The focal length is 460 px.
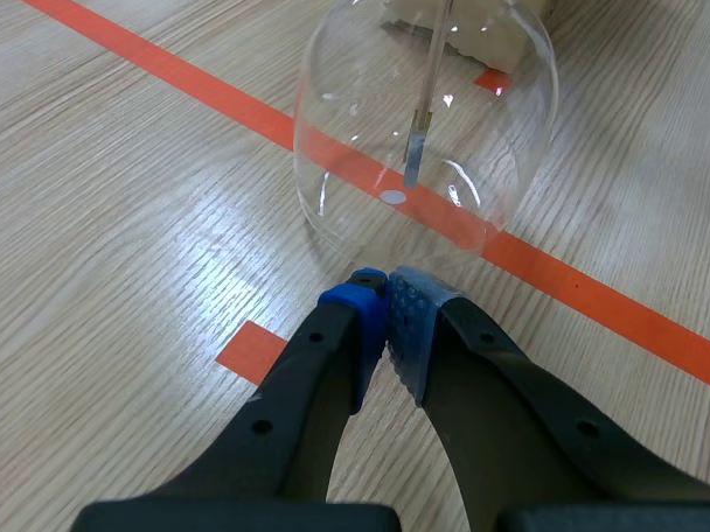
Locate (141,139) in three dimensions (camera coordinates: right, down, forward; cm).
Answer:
(-10.4, -6.2, 22.3)

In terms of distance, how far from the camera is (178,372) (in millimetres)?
164

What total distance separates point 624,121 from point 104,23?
30.9cm

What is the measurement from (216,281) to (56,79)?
158mm

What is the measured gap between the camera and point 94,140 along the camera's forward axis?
0.22 meters

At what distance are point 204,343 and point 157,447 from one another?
3.9 cm

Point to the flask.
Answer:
[431,121]

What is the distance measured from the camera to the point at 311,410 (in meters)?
0.08

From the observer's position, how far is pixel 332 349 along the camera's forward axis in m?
0.10

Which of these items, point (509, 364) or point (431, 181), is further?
point (431, 181)

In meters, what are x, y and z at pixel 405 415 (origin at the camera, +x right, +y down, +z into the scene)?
(0.018, 0.053, 0.160)

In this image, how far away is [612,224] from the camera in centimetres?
21.6

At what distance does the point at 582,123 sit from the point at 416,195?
0.377ft

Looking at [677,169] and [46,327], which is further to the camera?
[677,169]

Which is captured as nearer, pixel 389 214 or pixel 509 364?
pixel 509 364

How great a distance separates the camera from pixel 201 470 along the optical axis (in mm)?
68

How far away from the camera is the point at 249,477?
6.6 cm

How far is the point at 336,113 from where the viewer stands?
241 mm
